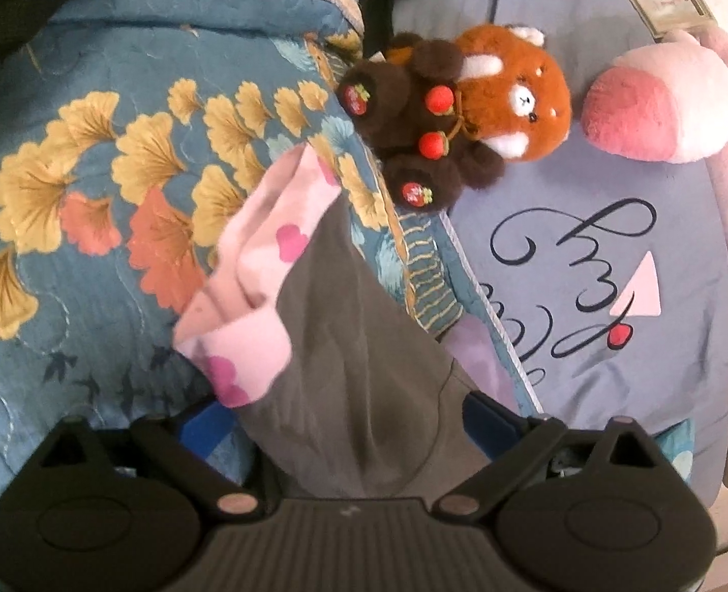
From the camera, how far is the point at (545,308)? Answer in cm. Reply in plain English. The depth of the point at (545,308) is 44.3 cm.
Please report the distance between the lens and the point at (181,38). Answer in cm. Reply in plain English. In this image, the depth of the point at (181,38) is roughly 18.1 cm.
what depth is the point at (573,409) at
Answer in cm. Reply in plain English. Along the camera's viewing axis, the point at (573,409) is 48.3 cm out.
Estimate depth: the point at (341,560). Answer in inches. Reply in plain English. The point at (341,560) has a depth from the camera of 1.8 in.
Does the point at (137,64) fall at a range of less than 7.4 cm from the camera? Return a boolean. False
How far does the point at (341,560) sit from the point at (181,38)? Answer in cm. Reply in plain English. The distance separating the point at (181,38) and the point at (341,560) is roughly 27.5 cm.
